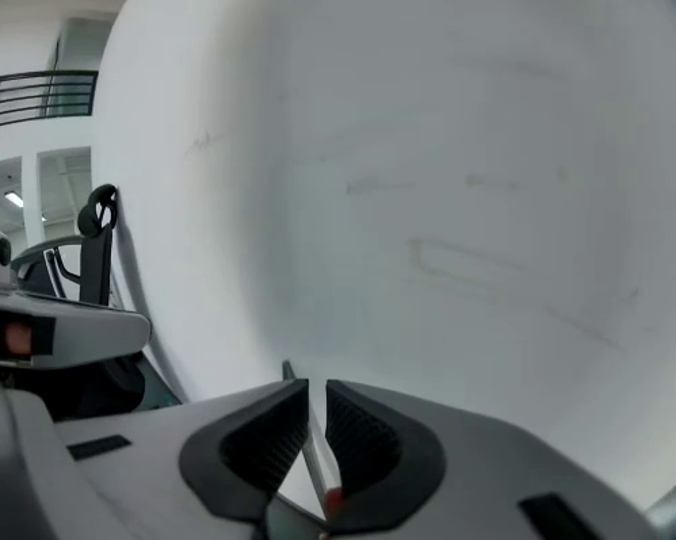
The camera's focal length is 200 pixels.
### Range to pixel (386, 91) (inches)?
Its depth is about 4.5 in.

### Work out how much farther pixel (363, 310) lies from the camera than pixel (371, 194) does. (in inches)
by 1.2 in

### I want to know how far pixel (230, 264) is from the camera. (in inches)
It's about 9.5 in away.

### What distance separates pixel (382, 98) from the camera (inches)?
It's roughly 4.7 in from the lens.

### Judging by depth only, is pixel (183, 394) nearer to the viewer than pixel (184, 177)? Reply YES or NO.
NO

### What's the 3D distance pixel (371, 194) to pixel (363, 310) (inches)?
My estimate is 3.7 in.

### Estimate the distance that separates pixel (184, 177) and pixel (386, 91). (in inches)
approx 11.6 in

